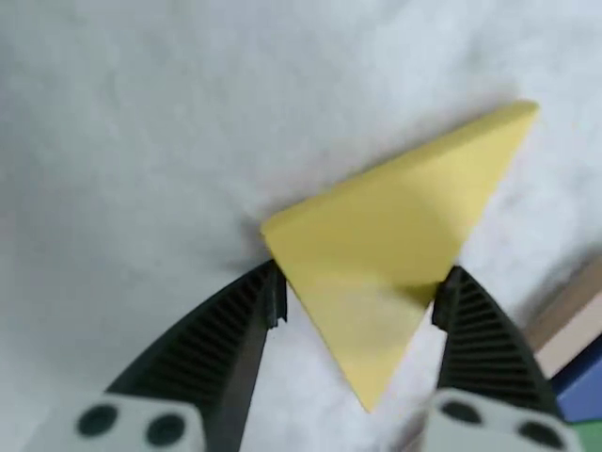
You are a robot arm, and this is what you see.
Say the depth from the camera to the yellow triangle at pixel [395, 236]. Its depth is about 106 millimetres.
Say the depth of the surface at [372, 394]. Its depth is about 125 millimetres.
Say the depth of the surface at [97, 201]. Its depth is about 107 millimetres.
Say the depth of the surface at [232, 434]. Its depth is about 89 millimetres.
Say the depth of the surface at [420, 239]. Its depth is about 106 millimetres.
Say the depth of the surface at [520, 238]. Its depth is about 109 millimetres.
